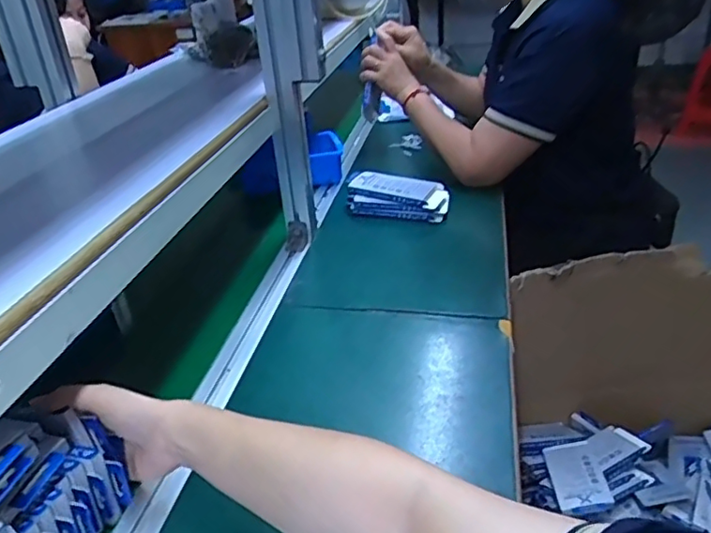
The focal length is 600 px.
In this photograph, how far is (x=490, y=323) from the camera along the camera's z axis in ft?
2.393

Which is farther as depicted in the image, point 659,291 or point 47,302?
point 659,291

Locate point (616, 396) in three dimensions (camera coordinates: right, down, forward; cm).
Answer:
(49.2, 24.5, 112.6)

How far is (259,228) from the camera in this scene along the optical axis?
119.4 cm

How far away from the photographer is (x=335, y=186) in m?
1.110

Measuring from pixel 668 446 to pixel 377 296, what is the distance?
0.590 meters

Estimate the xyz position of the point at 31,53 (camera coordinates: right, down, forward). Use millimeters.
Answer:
(-464, -306, 856)

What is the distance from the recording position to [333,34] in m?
1.399

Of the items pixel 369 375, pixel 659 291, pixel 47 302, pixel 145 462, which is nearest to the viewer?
pixel 47 302

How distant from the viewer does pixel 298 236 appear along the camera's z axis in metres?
0.914

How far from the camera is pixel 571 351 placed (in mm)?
1067

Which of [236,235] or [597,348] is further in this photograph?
[236,235]

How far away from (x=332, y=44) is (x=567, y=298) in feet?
2.706

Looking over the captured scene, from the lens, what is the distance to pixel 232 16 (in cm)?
118.9

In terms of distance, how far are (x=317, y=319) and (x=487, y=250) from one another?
0.413m

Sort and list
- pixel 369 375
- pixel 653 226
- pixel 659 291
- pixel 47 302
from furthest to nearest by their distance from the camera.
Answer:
pixel 653 226 > pixel 659 291 > pixel 369 375 > pixel 47 302

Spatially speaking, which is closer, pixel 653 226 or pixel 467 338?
pixel 467 338

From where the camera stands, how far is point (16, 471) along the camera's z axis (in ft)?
1.342

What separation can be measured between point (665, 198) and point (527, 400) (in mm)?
495

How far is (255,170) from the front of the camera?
115.0cm

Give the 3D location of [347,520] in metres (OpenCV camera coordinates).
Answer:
(-0.005, 0.166, 0.391)

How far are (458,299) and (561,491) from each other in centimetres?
33.9
